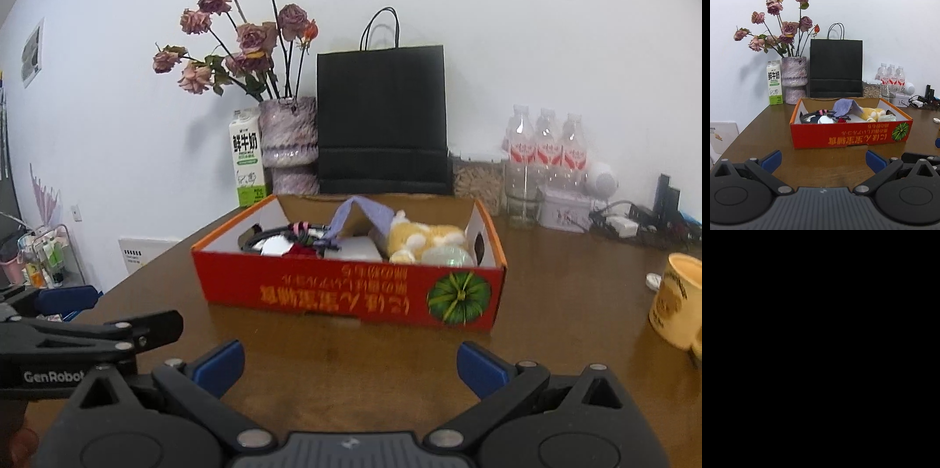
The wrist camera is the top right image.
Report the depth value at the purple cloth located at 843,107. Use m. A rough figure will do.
About 0.41 m
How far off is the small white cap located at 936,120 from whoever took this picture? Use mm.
About 454 mm
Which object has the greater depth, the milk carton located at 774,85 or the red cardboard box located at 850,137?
The milk carton
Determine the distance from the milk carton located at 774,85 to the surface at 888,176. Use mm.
About 668 mm
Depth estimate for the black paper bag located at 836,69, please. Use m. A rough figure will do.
About 0.60 m
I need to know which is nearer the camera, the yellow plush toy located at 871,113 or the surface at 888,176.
The surface at 888,176
